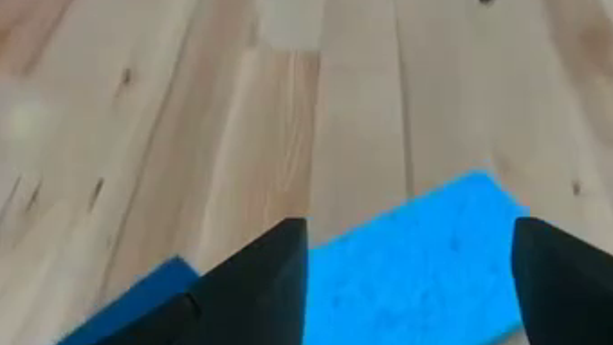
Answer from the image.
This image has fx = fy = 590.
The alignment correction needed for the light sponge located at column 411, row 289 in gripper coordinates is 1 cm right and 6 cm down.
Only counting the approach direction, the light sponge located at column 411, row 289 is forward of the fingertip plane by 8 cm.
